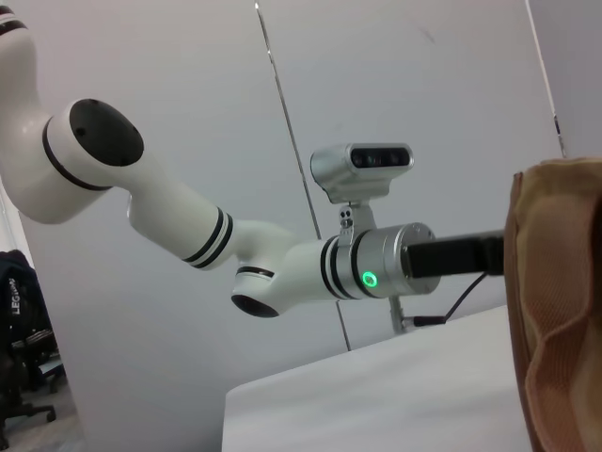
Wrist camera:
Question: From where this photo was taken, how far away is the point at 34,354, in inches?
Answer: 154.0

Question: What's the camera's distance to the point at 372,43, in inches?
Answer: 34.3

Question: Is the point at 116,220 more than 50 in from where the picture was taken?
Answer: nope

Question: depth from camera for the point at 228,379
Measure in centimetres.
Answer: 89.3

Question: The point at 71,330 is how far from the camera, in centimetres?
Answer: 85.7

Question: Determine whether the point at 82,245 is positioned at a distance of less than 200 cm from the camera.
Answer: yep

